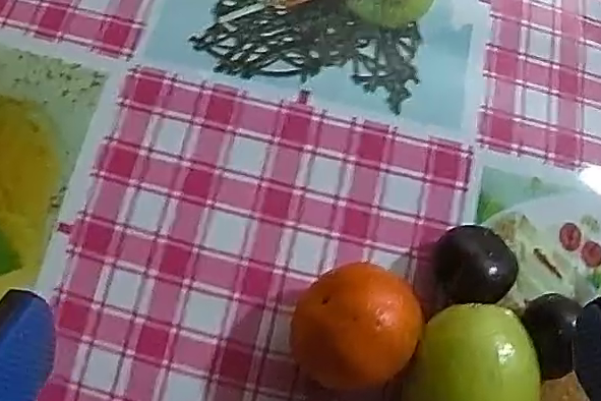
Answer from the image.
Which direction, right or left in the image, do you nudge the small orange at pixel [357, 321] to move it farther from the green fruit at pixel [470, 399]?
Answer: left
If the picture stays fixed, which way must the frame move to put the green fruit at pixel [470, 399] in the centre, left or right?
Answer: right
